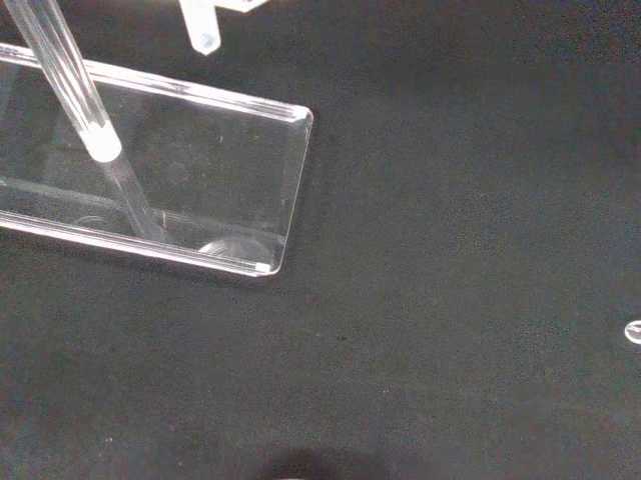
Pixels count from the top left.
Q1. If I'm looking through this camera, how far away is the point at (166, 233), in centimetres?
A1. about 30.4 centimetres

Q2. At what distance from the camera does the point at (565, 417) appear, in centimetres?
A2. about 29.3 centimetres

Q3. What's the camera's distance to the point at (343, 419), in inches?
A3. about 11.1 inches

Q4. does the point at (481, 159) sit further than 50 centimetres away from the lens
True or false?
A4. false

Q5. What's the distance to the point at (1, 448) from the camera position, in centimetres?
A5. about 26.6 centimetres

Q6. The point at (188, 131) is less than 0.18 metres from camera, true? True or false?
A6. false

